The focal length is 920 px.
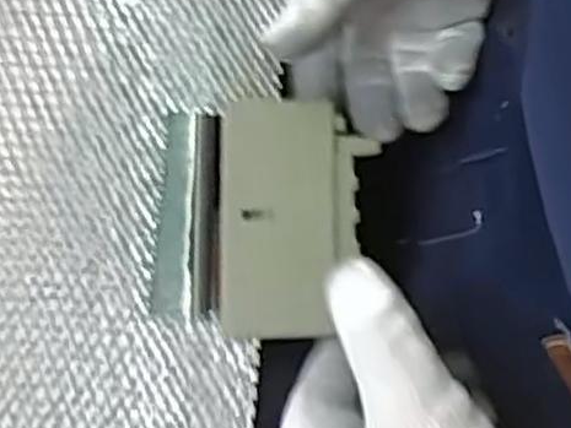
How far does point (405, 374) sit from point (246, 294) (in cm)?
9.3

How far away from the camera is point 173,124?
346 mm

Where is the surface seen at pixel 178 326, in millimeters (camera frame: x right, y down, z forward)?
(-37, 40, 336)

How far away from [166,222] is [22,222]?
0.05 metres

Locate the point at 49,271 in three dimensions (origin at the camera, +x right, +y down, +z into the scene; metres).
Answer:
(-0.084, 0.020, 0.343)

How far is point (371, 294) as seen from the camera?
27.2cm

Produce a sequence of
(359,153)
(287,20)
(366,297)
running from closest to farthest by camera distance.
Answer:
(366,297)
(287,20)
(359,153)

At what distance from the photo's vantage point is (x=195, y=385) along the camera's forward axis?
33.2cm

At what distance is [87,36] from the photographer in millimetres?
350

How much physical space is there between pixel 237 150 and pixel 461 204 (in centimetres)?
9.3

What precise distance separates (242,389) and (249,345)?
0.050 feet

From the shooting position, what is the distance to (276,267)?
333mm

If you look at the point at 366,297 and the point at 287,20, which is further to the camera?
the point at 287,20

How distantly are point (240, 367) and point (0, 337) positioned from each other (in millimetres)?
86

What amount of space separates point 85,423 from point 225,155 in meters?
0.10

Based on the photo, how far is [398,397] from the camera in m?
0.25

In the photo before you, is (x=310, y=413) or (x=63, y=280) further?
(x=63, y=280)

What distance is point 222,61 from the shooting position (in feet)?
1.14

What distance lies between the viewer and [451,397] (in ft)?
0.83

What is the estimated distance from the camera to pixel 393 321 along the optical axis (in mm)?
266

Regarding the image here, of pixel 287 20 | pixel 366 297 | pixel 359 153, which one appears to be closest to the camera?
pixel 366 297

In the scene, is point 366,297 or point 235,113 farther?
point 235,113

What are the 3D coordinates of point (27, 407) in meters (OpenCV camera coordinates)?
(-0.089, 0.067, 0.337)
